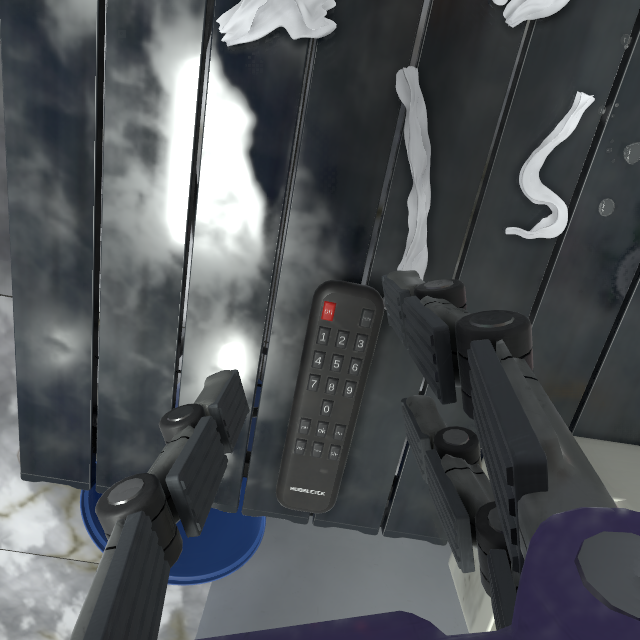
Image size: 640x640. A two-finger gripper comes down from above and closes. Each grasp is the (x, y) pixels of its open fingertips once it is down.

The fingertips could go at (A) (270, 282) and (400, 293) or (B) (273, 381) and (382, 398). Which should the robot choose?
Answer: B

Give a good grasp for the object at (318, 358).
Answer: [[277, 393], [372, 409]]

